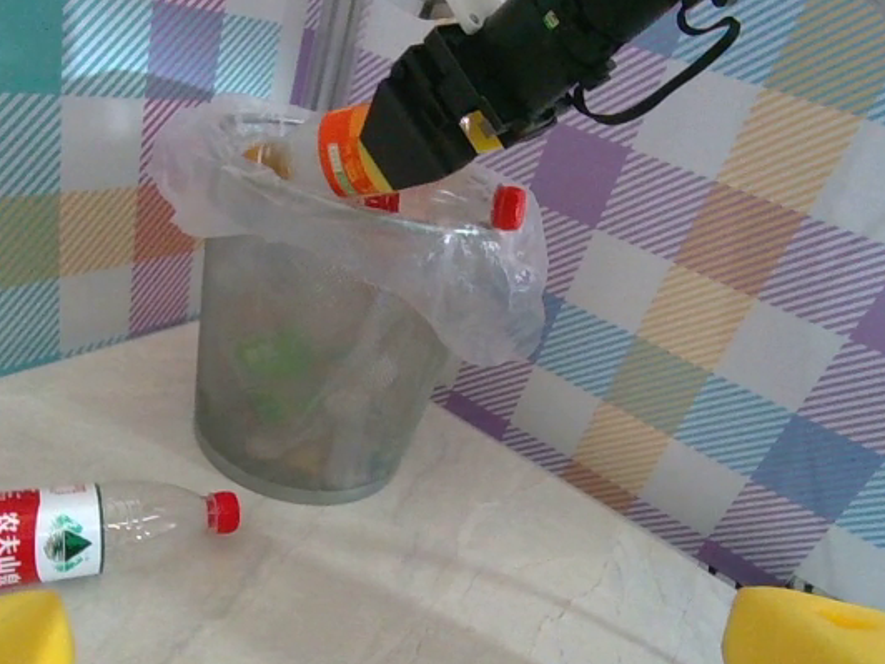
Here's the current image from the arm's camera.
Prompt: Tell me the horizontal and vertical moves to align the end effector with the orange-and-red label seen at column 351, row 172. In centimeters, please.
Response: left 2.5 cm and up 0.9 cm

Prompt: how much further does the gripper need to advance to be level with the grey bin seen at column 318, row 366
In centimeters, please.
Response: 39.6 cm

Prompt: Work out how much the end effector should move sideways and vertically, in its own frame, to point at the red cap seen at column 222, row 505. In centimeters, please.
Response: left 13.0 cm and down 23.4 cm

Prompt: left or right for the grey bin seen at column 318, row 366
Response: left

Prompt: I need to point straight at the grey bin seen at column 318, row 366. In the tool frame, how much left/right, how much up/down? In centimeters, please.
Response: left 5.7 cm and down 14.4 cm

